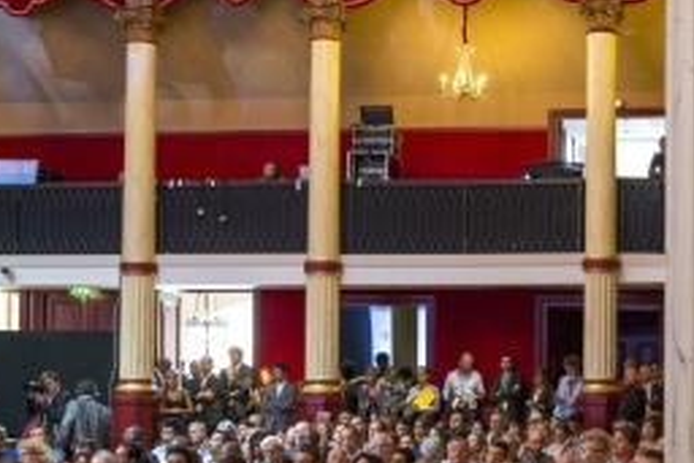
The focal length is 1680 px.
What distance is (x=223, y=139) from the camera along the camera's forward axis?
21658 millimetres

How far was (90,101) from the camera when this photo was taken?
72.1ft

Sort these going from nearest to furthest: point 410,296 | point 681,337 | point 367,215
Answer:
point 681,337 < point 367,215 < point 410,296

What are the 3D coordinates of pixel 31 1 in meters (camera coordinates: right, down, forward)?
(-3.45, -2.52, 18.34)

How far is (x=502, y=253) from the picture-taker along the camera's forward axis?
17571 millimetres

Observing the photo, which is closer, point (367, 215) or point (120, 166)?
point (367, 215)

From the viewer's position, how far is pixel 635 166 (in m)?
20.9

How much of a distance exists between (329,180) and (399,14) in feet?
12.4

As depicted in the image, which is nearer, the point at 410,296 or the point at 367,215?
the point at 367,215

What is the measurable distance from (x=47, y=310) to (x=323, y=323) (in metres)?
6.30

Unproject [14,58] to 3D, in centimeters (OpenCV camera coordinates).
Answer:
(-428, -224, 2169)

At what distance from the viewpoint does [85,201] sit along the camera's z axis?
1860 cm

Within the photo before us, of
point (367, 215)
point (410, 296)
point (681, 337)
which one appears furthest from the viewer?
point (410, 296)

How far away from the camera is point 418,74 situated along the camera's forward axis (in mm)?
21047

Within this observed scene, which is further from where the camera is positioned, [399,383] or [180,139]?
[180,139]

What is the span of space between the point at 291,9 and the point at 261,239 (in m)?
3.68

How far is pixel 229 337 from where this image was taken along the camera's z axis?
71.9 ft

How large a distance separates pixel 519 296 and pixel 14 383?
21.5 feet

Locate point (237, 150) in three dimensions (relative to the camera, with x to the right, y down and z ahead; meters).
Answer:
(-1.41, -1.05, 21.55)

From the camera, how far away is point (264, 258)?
712 inches

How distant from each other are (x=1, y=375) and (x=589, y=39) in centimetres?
692

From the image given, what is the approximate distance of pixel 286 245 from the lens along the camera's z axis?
1808 centimetres

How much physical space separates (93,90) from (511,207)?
680 cm
